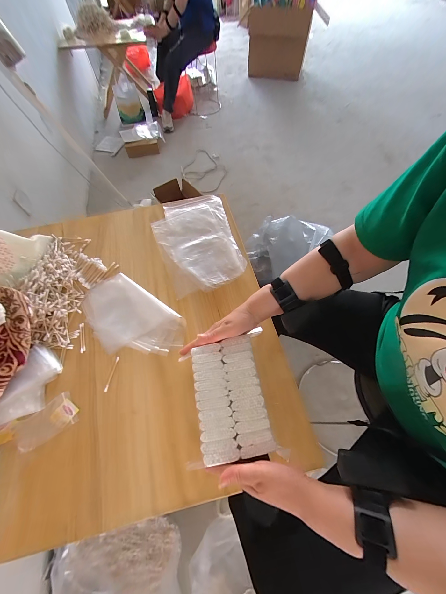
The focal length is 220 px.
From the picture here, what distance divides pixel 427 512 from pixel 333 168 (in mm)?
1916

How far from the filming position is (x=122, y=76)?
144.0 centimetres

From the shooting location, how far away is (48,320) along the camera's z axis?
0.52 metres

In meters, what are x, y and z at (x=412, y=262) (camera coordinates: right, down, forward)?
(0.244, -0.045, 0.283)

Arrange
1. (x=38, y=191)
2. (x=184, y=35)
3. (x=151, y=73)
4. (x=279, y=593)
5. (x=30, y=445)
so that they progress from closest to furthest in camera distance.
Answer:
1. (x=279, y=593)
2. (x=30, y=445)
3. (x=38, y=191)
4. (x=184, y=35)
5. (x=151, y=73)

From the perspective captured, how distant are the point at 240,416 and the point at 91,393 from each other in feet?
1.03

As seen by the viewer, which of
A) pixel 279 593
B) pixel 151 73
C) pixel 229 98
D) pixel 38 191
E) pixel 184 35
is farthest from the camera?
pixel 229 98

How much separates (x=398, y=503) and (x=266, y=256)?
0.88 metres

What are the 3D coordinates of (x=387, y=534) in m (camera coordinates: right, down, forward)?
(0.174, 0.252, 0.233)

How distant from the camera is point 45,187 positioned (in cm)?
111.1

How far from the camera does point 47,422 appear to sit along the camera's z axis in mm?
428

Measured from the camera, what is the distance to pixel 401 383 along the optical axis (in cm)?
36.1

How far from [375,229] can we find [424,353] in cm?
17.2

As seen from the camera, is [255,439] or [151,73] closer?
[255,439]

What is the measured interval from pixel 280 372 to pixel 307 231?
0.86 m

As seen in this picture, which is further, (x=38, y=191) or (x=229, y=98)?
(x=229, y=98)

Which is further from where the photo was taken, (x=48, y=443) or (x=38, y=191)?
(x=38, y=191)

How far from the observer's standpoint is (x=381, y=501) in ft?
0.86

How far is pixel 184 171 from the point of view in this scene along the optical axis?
63.69 inches

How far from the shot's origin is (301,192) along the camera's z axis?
156.6cm

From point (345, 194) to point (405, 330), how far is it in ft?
5.11

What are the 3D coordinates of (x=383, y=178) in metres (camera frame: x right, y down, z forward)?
(1.117, -0.825, 1.529)

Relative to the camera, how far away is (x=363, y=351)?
1.722 ft
